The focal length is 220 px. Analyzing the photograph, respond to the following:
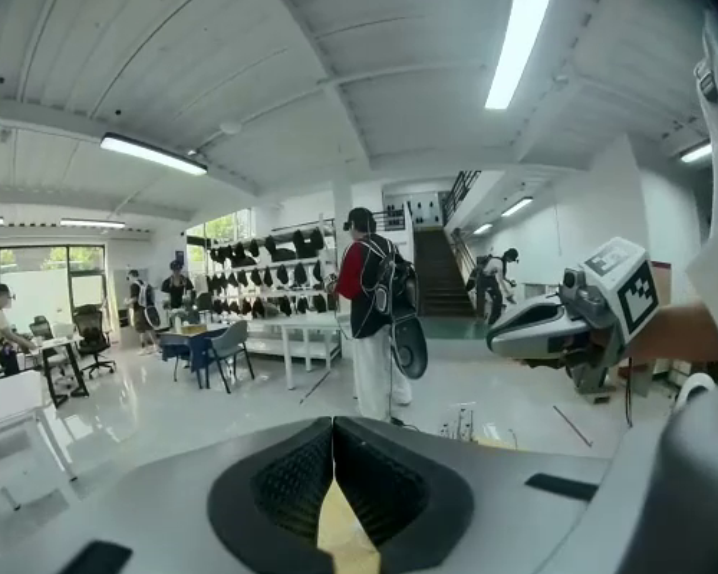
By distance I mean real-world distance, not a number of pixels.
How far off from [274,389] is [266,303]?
4.550ft

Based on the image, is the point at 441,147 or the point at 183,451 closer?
the point at 183,451

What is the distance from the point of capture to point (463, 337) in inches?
122.06

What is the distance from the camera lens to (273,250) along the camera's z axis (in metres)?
2.831

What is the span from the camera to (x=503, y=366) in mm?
2560

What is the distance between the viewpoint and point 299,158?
2805mm

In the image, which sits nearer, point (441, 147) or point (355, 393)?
point (355, 393)

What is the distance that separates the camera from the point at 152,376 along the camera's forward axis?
2.042 metres

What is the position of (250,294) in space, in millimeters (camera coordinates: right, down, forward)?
(-1561, 89, 2904)

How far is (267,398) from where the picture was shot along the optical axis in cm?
186.9

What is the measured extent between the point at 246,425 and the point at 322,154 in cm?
331.4

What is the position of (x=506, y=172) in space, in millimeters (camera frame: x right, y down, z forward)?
(2218, -1736, 2893)

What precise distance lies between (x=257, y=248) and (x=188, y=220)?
2.382m

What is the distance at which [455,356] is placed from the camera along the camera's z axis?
2975mm

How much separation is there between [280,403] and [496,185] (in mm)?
4558

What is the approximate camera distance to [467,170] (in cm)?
286.1

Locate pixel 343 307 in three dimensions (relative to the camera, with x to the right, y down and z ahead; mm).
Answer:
(-208, 291, 3044)

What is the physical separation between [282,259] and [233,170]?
60.54 inches

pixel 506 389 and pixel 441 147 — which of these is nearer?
pixel 506 389

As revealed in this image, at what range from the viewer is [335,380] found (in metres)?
2.315

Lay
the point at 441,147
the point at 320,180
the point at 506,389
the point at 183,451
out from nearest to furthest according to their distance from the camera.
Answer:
the point at 183,451
the point at 506,389
the point at 441,147
the point at 320,180

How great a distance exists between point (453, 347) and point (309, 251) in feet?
7.877

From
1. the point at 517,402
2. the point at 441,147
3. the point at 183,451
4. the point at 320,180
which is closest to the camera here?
the point at 183,451
